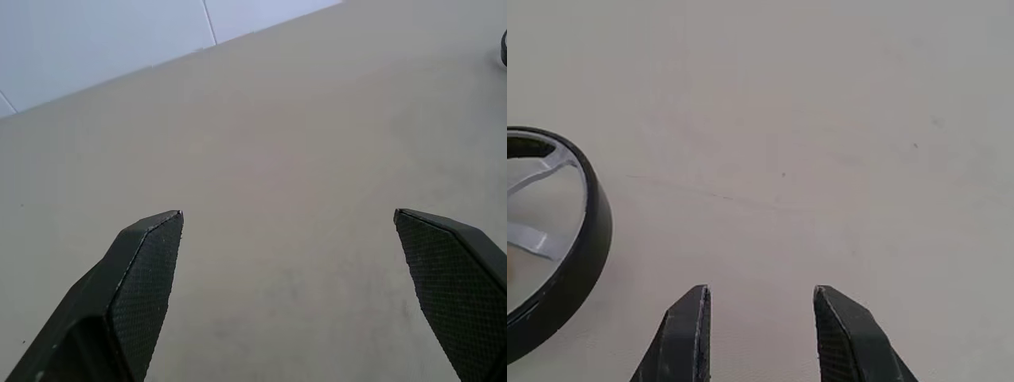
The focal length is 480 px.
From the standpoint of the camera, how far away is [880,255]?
19.5 cm

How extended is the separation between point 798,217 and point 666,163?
59 mm

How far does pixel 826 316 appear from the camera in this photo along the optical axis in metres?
0.091

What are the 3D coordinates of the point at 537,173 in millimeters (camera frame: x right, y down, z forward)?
(-66, -5, 138)

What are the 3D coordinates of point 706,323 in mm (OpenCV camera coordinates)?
(-10, 24, 87)

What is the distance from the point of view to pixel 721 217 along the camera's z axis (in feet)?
0.619

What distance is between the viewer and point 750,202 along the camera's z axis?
7.83 inches

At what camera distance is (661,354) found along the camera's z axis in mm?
72

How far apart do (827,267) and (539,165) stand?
10.7 centimetres

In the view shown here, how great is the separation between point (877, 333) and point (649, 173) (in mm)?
137

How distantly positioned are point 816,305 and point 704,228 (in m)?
0.090

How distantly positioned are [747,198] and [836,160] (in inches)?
2.09

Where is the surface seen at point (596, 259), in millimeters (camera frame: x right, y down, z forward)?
(-43, 18, 122)

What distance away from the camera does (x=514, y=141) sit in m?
0.146

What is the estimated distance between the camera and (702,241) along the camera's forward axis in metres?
0.176

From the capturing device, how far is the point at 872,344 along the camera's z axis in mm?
77

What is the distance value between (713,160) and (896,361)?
148 millimetres

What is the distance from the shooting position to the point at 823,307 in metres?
0.093
